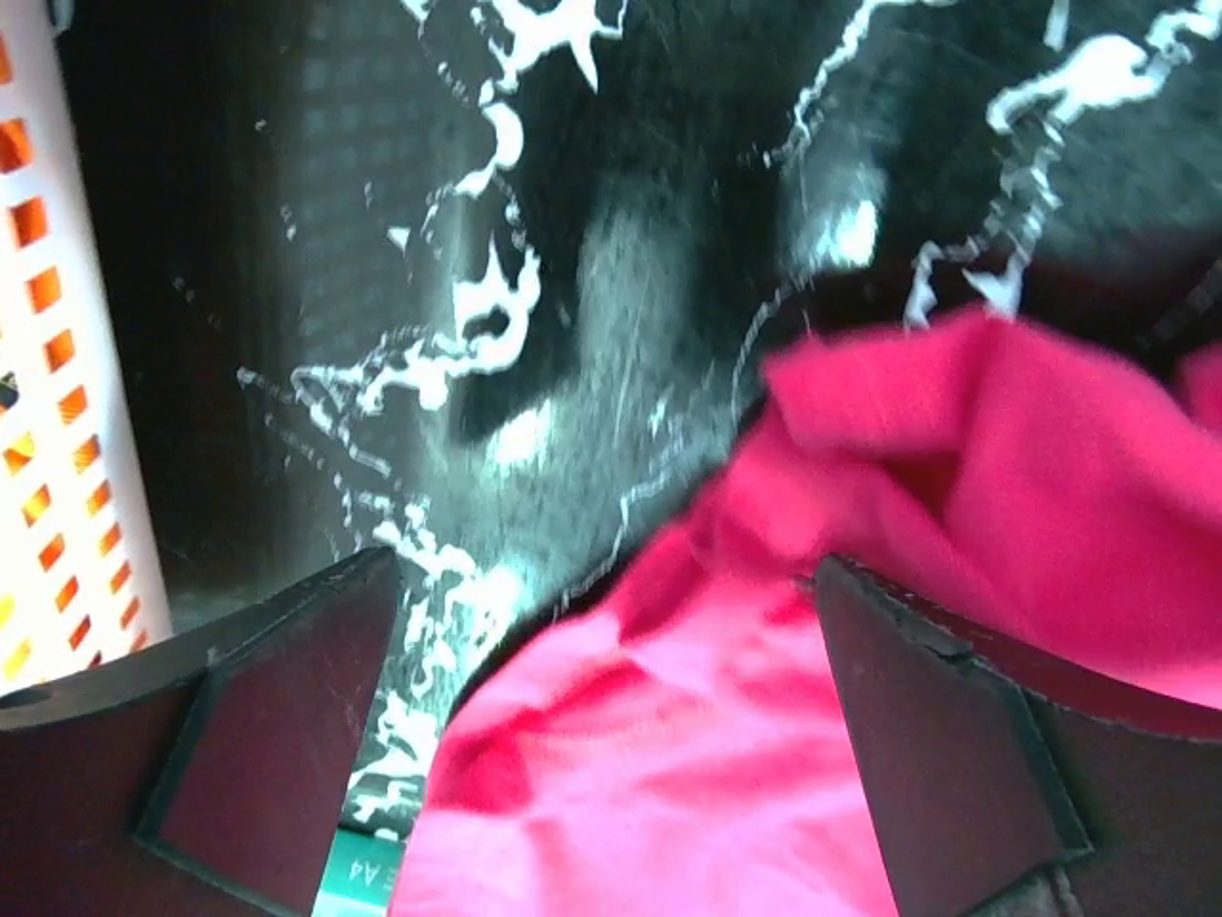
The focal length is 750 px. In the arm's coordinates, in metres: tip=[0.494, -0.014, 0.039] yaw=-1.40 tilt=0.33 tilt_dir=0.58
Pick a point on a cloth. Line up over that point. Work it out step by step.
Cloth: pixel (652, 763)
Where the gripper would land: (617, 502)
Gap right in the image ~ 0.011 m
Gap up in the image ~ -0.081 m
Image right, in the arm's axes = (cos(yaw), sin(yaw)) = (cos(-1.40), sin(-1.40)) = (0.170, -0.985)
Image up, in the arm's axes = (-sin(yaw), cos(yaw)) = (0.985, 0.170)
Move = gap right * image right + gap up * image up = 0.011 * (0.170, -0.985) + (-0.081) * (0.985, 0.170) = (-0.078, -0.025) m
New position = tip + move = (0.494, -0.014) + (-0.078, -0.025) = (0.416, -0.039) m
Distance to move = sqrt((-0.078)**2 + (-0.025)**2) = 0.082 m
Lined up before the move (within 0.02 m)? 0.082 >= 0.02, so no
